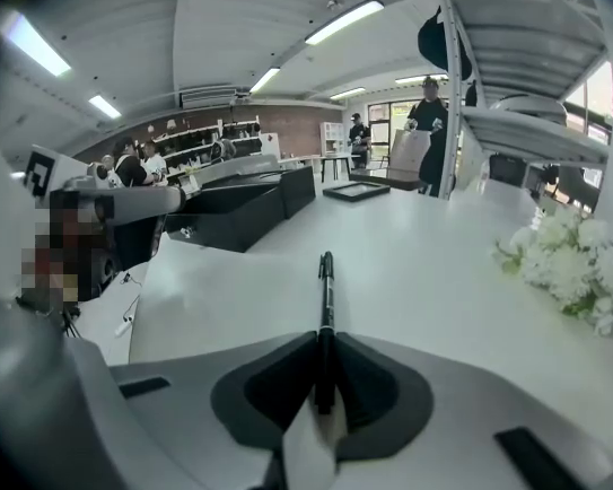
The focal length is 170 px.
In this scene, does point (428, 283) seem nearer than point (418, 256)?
Yes

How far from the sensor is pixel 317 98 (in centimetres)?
453.6

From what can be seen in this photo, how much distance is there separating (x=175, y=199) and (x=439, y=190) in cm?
63.5

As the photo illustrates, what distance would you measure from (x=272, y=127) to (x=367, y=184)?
203.59 inches

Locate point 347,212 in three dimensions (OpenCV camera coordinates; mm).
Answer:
(80, -65, 327)

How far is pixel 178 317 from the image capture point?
150mm

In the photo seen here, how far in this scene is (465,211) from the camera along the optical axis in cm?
27.3

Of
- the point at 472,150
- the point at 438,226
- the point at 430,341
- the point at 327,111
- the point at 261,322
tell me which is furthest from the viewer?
the point at 327,111

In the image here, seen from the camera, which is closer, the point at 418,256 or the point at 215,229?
the point at 418,256

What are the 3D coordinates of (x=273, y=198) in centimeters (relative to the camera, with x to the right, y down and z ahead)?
(-5.7, -8.0, 28.8)

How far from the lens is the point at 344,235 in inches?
9.79

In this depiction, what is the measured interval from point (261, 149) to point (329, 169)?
6.483 feet

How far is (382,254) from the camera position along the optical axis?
19.4 cm

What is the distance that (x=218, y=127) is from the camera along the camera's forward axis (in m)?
3.541

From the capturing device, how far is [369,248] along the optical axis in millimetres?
209

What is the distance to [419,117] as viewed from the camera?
151.0 cm

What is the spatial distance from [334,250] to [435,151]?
1.770ft

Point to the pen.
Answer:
(325,289)
